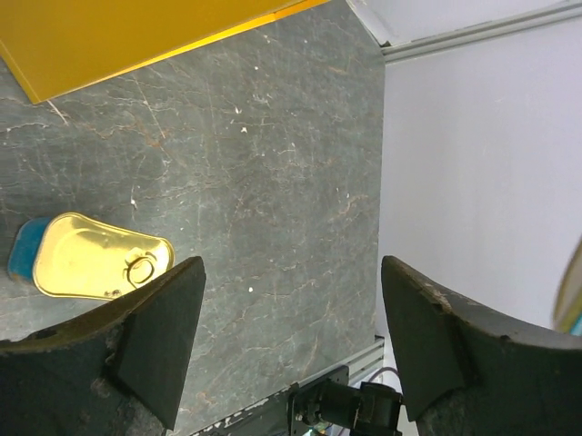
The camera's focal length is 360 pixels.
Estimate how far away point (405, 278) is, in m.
0.12
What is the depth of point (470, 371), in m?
0.07
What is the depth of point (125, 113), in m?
0.31
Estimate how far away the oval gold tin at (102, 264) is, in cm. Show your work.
Actual span ≈ 5.1 cm
Edge pixels: (93, 298), (114, 226)
Span in pixels = √((114 − 93)² + (298 − 226)²) = 75 px
Depth = focal length × actual span ÷ span in pixels = 360 × 5.1 ÷ 75 = 24.5 cm
